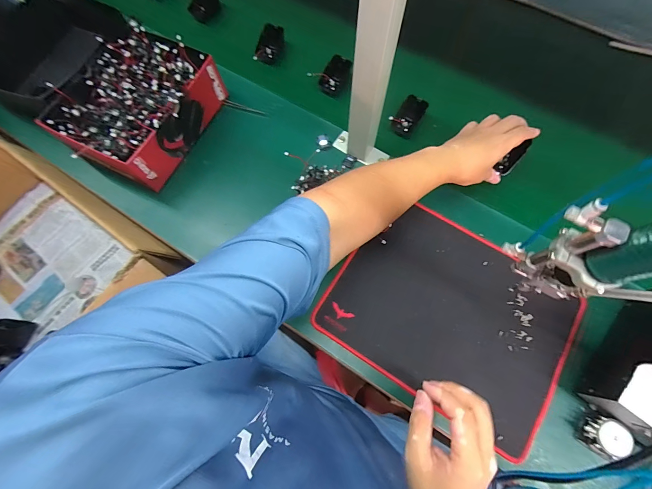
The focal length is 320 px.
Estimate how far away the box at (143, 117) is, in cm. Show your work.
Endpoints: (180, 42), (93, 161)
True span ≈ 26.4 cm
Span in the image = √((180 - 93)² + (161 - 42)²) = 147 px
Depth = focal length × true span / span in the image = 320 × 26.4 / 147 = 57.5 cm
